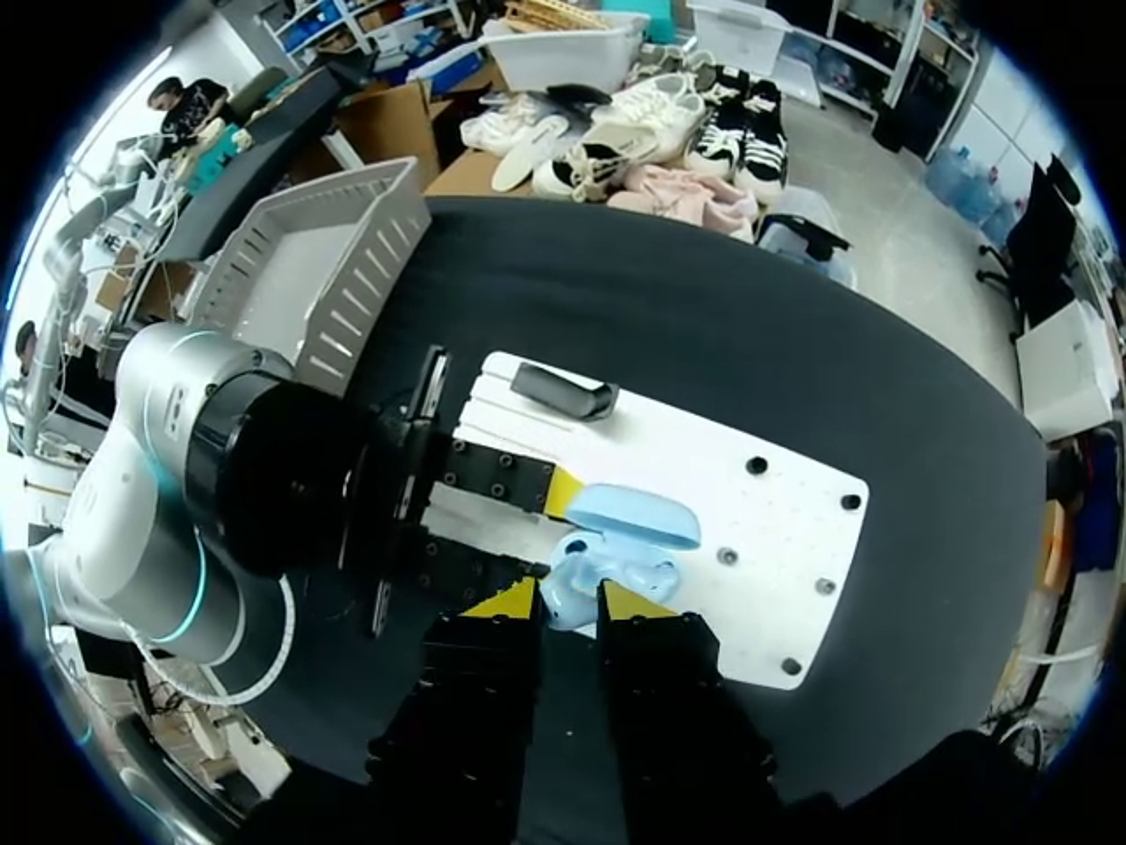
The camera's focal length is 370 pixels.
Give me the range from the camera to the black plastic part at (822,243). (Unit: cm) It's roughly 80 cm from the lens.
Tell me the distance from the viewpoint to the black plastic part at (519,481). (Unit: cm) Roughly 14 cm from the viewpoint.
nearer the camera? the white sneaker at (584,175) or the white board That would be the white board.
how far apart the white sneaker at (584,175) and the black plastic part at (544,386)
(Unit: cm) I'd say 53 cm.
